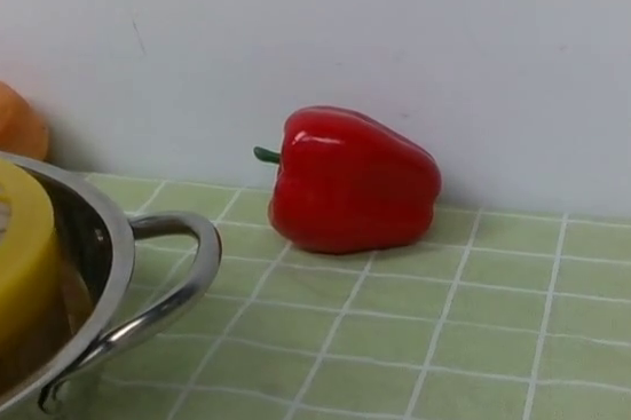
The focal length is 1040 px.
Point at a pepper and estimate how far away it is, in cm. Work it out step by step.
Location: (357, 180)
Opposite edges: (274, 188), (436, 165)
Size in the image = sqrt((436 - 274)**2 + (188 - 165)**2) = 164 px
Physical size ~ 8.8 cm
Depth = focal length * physical size / size in the image = 1040 * 8.8 / 164 = 55.8 cm
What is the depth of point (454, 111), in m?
0.582
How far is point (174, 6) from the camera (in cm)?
58.1
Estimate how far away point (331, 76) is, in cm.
58.5
